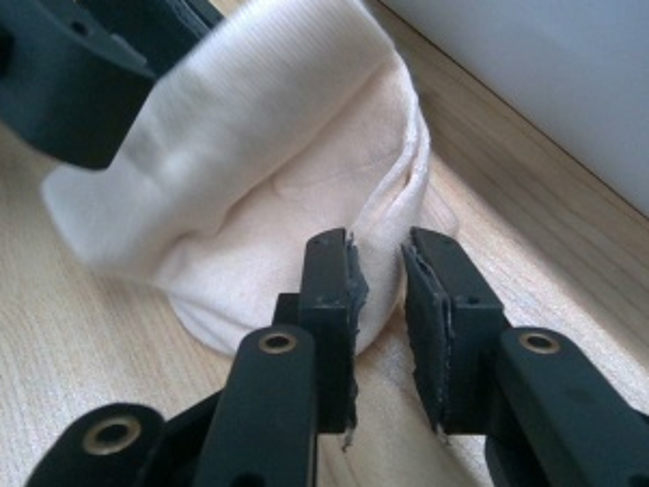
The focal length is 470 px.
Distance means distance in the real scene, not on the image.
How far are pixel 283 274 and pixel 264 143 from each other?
0.031 m

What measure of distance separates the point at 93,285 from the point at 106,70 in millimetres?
91

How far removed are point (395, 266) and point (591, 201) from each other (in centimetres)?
6.9

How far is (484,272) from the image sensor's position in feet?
0.404

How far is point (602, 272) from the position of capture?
11.7cm

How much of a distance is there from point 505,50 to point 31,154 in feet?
0.561

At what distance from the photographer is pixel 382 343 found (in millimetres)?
120

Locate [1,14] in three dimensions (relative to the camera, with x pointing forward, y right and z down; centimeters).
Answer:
(6.9, -4.7, -3.4)

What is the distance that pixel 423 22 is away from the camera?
0.527 ft

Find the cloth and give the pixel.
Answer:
(259,167)

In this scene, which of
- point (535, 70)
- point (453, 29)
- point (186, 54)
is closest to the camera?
point (186, 54)

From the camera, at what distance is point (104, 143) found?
0.079m

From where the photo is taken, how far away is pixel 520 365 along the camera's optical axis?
0.061 meters

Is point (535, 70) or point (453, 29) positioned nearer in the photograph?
point (535, 70)

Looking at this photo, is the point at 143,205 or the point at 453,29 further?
the point at 453,29

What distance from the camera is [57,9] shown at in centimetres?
6.9

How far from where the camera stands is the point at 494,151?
14.1 centimetres

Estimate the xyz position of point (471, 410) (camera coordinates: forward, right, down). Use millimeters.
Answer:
(73, 23, 26)
